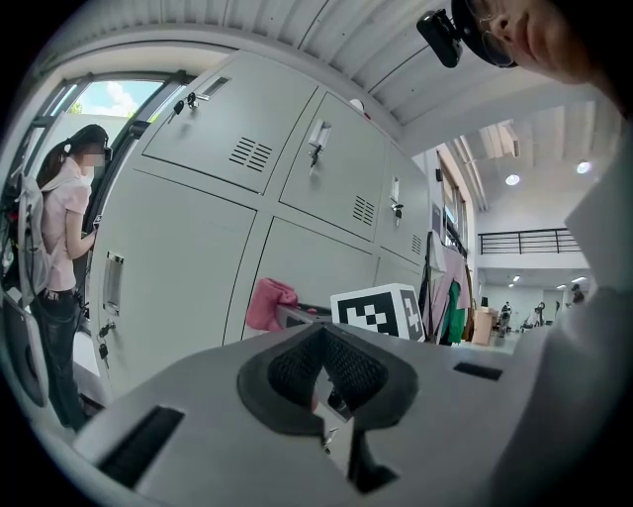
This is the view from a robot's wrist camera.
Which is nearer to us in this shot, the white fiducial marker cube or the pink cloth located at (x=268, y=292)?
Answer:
The white fiducial marker cube
